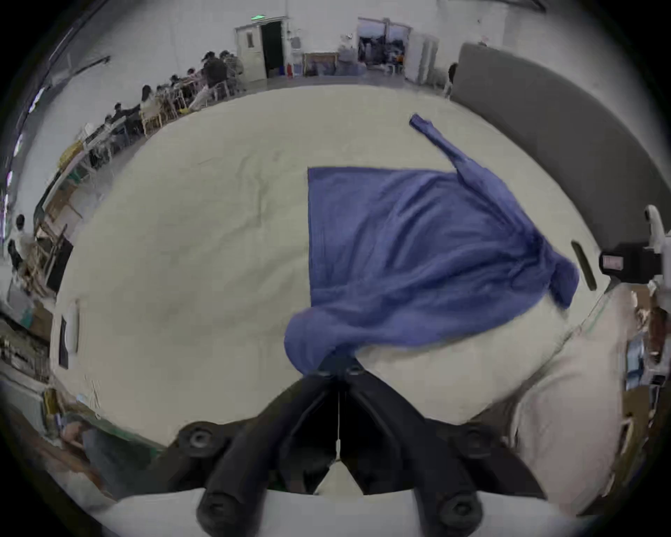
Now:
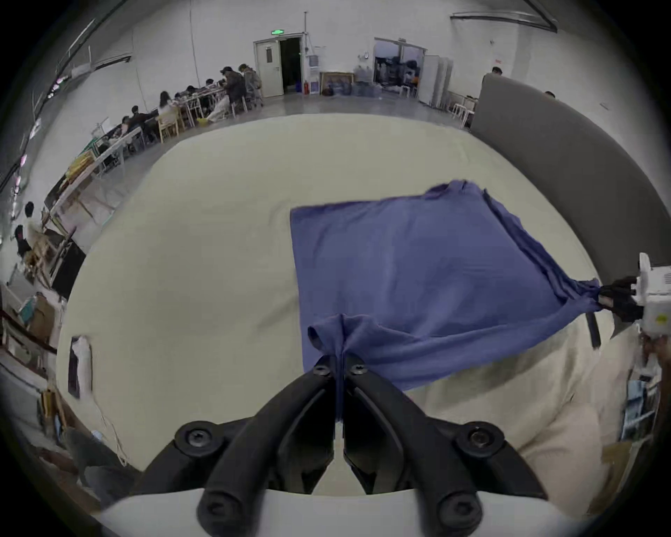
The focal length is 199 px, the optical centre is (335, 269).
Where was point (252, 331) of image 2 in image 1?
[218, 250]
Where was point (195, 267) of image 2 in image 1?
[174, 211]
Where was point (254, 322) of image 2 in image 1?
[222, 242]
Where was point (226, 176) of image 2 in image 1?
[206, 142]
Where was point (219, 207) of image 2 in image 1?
[199, 164]
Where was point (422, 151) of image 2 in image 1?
[397, 109]
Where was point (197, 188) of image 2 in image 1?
[180, 155]
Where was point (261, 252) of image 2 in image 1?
[233, 188]
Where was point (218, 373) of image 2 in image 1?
[184, 294]
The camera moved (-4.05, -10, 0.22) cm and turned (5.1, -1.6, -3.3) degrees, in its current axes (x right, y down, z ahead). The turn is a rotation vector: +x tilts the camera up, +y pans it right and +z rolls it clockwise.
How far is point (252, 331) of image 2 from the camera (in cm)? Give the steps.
Match in image 1: (218, 250)
Lens distortion: too large to triangulate
Depth ≈ 25.3 cm
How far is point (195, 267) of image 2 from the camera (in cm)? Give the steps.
Match in image 1: (174, 211)
Lens distortion: too large to triangulate
Depth ≈ 31.1 cm
